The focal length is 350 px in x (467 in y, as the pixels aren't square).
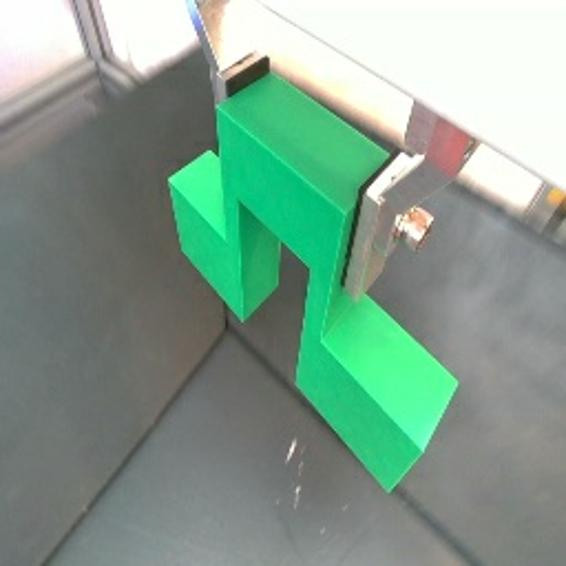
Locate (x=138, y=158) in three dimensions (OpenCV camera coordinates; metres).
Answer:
(-0.131, -0.090, 0.326)

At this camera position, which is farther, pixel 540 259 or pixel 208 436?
pixel 208 436

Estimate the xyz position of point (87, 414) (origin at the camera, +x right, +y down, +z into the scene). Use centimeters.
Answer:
(-16.5, 8.4, 29.9)

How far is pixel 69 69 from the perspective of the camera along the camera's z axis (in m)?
0.68

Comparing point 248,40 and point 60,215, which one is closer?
point 248,40

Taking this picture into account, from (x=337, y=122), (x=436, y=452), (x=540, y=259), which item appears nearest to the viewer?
(x=337, y=122)

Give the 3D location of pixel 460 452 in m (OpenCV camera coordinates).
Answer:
(0.158, 0.107, 0.293)

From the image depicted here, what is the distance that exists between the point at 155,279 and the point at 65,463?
0.460 ft

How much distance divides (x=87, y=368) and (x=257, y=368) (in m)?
0.16

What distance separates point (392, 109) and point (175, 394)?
0.31 meters

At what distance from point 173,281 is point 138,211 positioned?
0.201 ft

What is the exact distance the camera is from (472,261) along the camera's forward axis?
290mm

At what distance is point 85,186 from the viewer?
298 mm

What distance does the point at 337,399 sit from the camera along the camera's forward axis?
0.539 feet

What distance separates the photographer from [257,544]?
0.981ft

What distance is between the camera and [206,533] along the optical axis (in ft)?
0.99

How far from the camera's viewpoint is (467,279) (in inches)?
11.48

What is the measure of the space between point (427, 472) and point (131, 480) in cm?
26.9

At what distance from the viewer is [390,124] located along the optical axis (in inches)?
13.29

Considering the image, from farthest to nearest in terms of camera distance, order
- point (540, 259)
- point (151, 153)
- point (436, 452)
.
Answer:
point (151, 153), point (436, 452), point (540, 259)

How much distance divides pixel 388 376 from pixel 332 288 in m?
0.04

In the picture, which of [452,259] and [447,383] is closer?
[447,383]

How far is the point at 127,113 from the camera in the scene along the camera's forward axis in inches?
12.56
